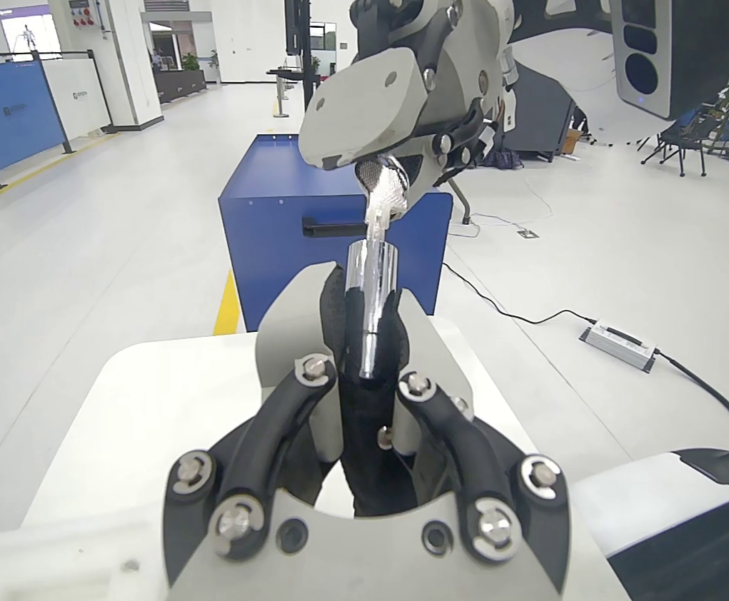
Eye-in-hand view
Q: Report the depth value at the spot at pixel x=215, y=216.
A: 2.539 meters
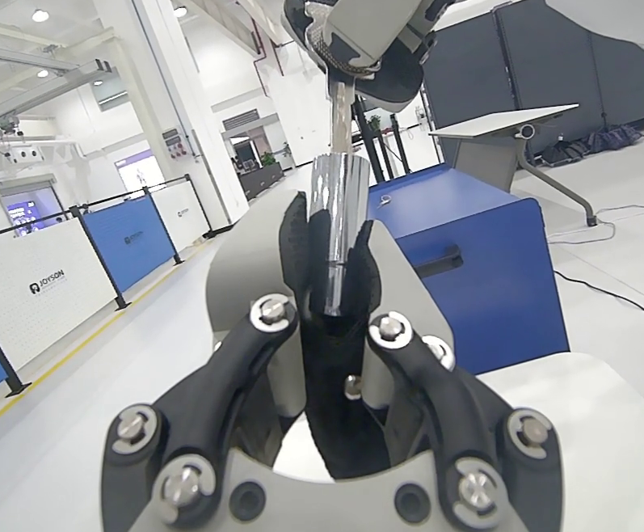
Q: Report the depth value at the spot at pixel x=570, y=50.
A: 3.352 meters
